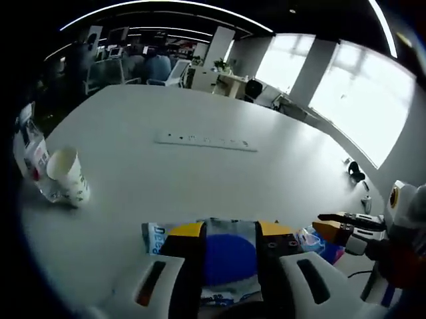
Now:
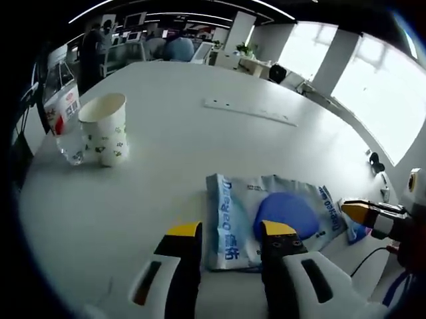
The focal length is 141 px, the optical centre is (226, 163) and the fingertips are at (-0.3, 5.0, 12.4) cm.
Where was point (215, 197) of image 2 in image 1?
[147, 242]
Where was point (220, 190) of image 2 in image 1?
[151, 236]
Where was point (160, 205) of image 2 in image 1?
[112, 244]
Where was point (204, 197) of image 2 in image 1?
[144, 239]
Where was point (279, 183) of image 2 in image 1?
[218, 225]
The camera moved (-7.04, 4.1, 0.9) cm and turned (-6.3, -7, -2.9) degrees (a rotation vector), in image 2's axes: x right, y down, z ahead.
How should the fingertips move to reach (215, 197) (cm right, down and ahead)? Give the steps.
In image 1: (147, 242)
Lens distortion: too large to triangulate
Estimated depth ≈ 14.5 cm
Right of the camera = (x − centre x) × depth / focal length = (215 − 226) × 14.5 / 141 = -1.1 cm
Down from the camera = (y − centre y) × depth / focal length = (197 − 163) × 14.5 / 141 = 3.5 cm
From the fingertips = (right, down, depth) − fingertips = (-1.1, 3.5, 14.5) − (-0.3, 5.0, 12.4) = (-0.8, -1.5, 2.1) cm
Between the fingers? no
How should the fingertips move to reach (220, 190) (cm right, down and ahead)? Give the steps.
In image 1: (151, 236)
Lens distortion: too large to triangulate
Estimated depth ≈ 14.9 cm
Right of the camera = (x − centre x) × depth / focal length = (220 − 226) × 14.9 / 141 = -0.6 cm
Down from the camera = (y − centre y) × depth / focal length = (190 − 163) × 14.9 / 141 = 2.9 cm
From the fingertips = (right, down, depth) − fingertips = (-0.6, 2.9, 14.9) − (-0.3, 5.0, 12.4) = (-0.3, -2.1, 2.5) cm
Between the fingers? no
